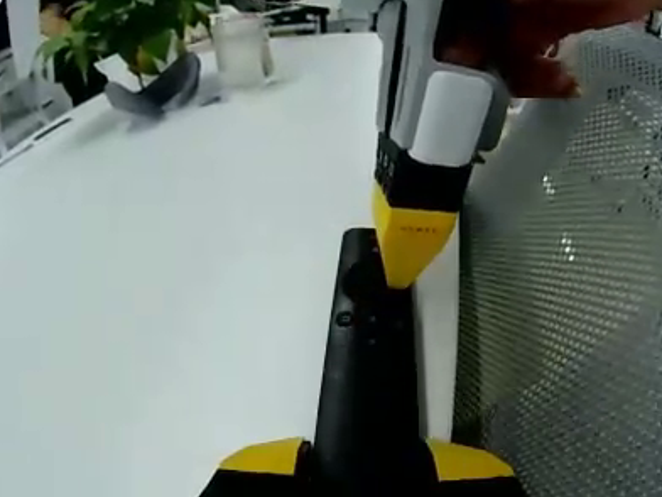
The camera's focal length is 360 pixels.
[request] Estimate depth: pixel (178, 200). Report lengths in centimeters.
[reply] 28.3cm
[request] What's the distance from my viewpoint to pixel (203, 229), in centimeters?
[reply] 24.5cm
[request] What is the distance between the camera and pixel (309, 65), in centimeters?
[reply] 68.2cm
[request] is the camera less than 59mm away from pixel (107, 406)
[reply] nope
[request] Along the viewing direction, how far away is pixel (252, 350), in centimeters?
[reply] 16.4cm
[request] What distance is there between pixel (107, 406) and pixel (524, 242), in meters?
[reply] 0.227m
